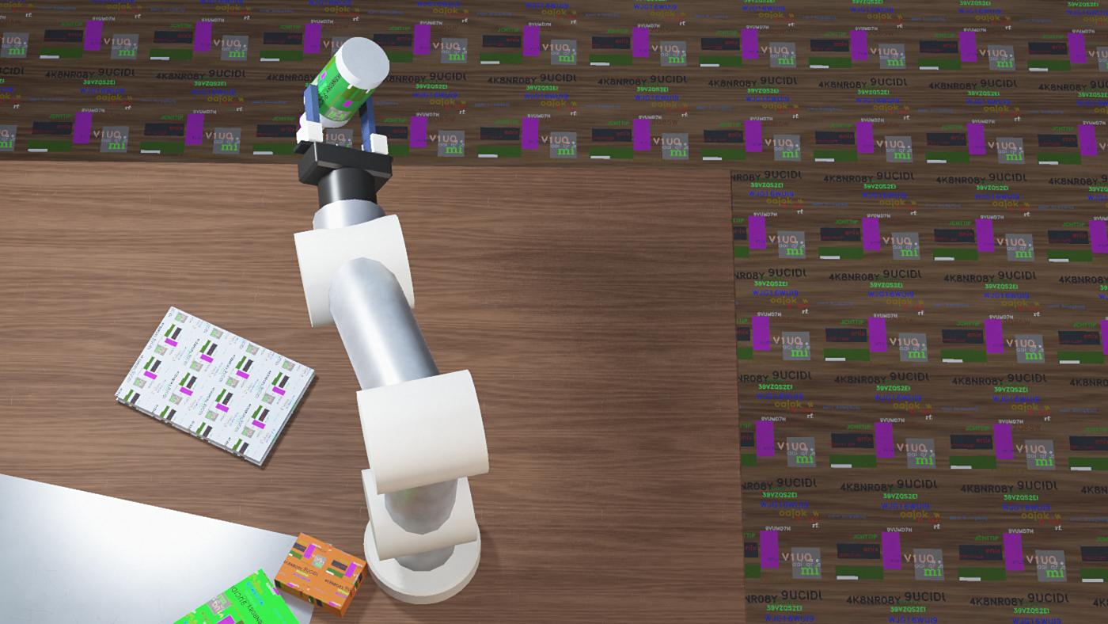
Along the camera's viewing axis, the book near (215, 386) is 3.12 m out.
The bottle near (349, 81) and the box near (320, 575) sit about 0.61 m from each other.
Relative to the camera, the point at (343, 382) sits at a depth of 3.14 m.
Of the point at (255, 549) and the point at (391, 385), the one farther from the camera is the point at (255, 549).
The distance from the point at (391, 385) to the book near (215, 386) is 0.63 m.
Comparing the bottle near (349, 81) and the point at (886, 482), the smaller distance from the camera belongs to the bottle near (349, 81).
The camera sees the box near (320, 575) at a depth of 2.98 m.
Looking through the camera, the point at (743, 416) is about 4.16 m away.
